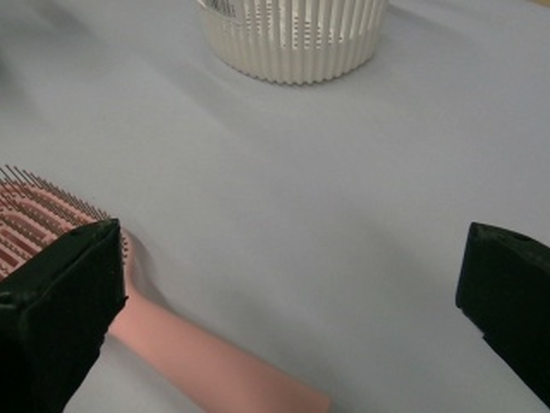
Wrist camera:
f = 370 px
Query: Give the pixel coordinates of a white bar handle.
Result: No white bar handle in view, so I can't say.
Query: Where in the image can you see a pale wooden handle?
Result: I'd need a view that shows the pale wooden handle, and this one doesn't.
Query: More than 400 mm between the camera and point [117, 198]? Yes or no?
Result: no
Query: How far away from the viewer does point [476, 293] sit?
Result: 88 mm
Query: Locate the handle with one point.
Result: [207, 362]
